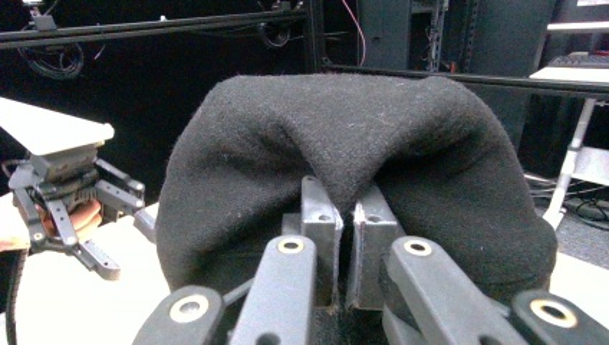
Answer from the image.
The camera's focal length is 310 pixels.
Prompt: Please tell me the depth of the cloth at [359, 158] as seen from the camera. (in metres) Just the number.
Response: 0.08

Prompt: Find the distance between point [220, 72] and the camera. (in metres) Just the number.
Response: 1.35

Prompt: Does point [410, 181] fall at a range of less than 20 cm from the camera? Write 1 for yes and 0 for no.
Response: 1

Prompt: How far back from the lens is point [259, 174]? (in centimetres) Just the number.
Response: 10

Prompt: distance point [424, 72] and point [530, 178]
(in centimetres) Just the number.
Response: 120

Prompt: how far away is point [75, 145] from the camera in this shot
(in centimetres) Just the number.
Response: 28

